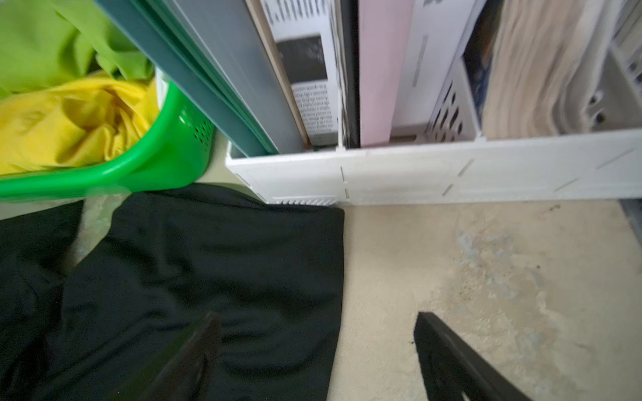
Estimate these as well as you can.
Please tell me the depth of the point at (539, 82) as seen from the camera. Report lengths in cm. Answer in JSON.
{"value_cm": 11.4}
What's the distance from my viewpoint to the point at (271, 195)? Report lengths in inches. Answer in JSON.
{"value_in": 8.3}
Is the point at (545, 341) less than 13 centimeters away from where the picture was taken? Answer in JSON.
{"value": false}
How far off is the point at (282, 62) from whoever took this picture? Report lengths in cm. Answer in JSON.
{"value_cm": 16.4}
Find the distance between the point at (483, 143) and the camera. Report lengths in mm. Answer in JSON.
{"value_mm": 129}
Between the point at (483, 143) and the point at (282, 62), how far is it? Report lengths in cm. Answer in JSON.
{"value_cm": 14.1}
